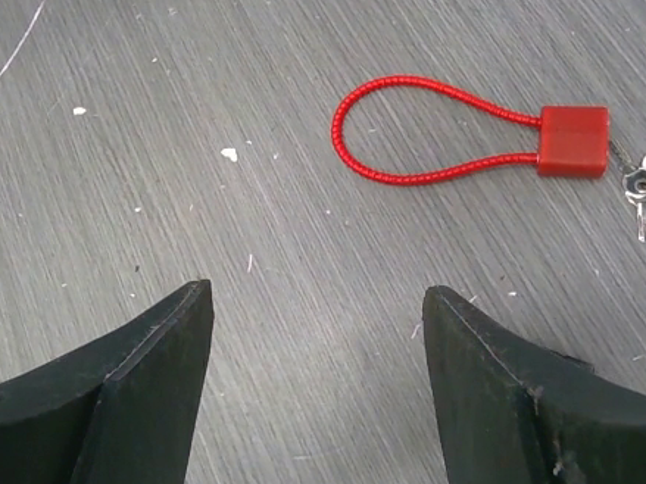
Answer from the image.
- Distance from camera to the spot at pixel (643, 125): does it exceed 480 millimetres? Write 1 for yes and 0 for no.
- 0
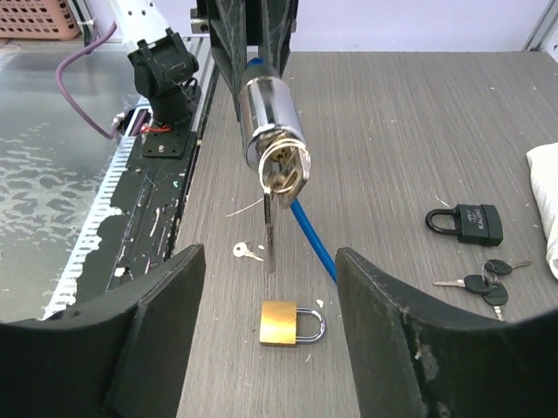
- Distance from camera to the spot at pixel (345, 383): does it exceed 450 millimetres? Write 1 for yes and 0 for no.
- 0
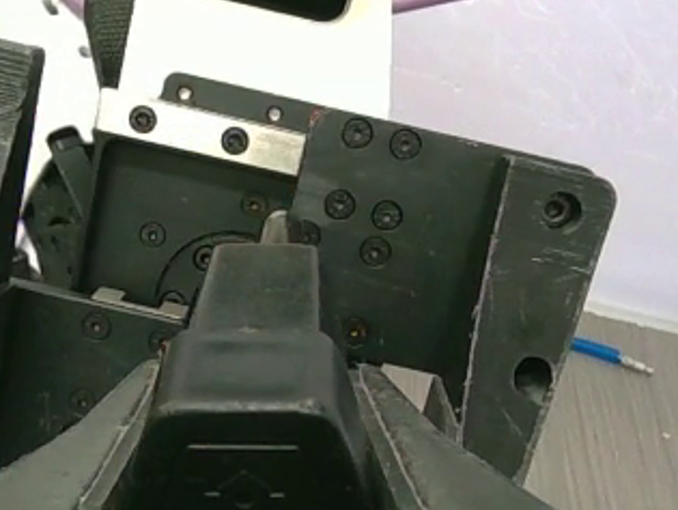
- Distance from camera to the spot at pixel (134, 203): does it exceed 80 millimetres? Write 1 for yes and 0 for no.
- 1
